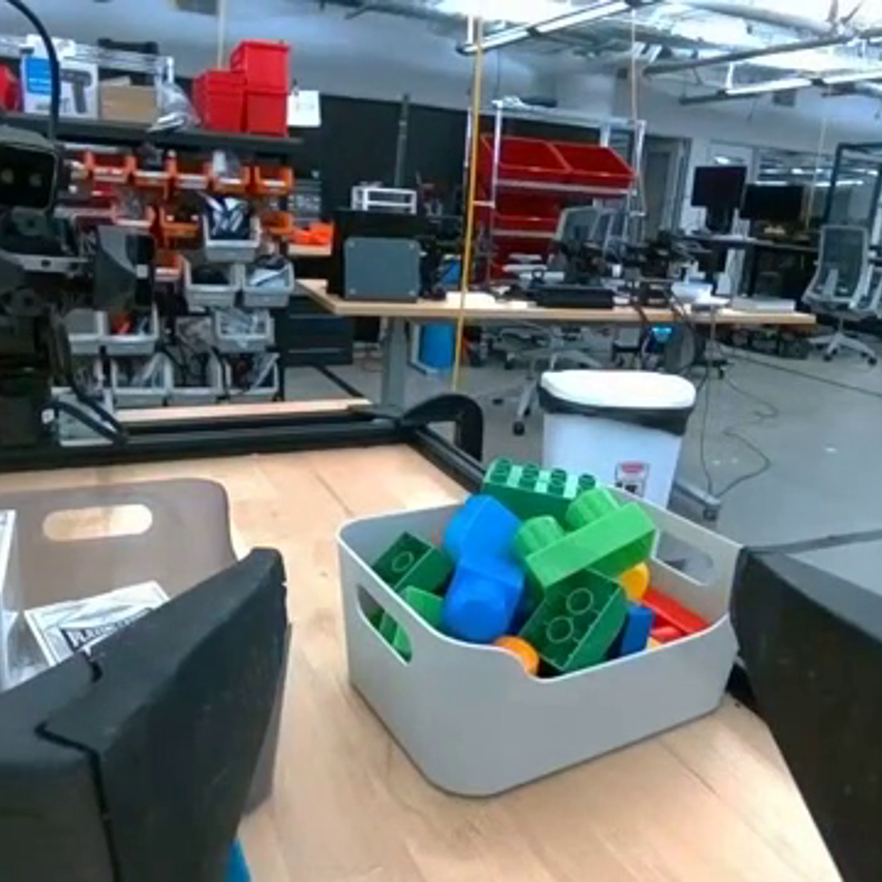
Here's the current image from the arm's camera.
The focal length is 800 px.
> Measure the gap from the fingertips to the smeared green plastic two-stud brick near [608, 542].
11 in.
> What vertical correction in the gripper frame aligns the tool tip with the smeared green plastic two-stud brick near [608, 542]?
Down by 5 in.
